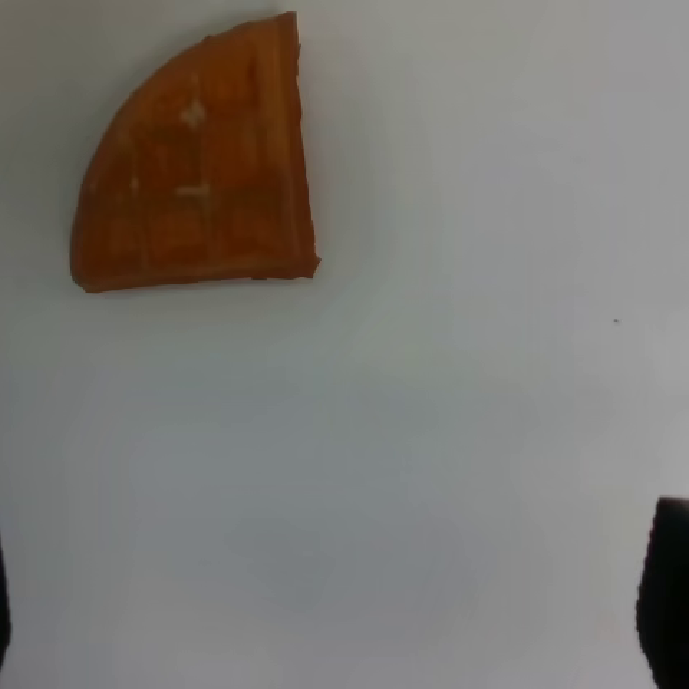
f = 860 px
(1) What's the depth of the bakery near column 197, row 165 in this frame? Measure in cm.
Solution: Around 28.4 cm.
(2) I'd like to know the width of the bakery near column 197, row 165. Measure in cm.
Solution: My estimate is 7.1 cm.
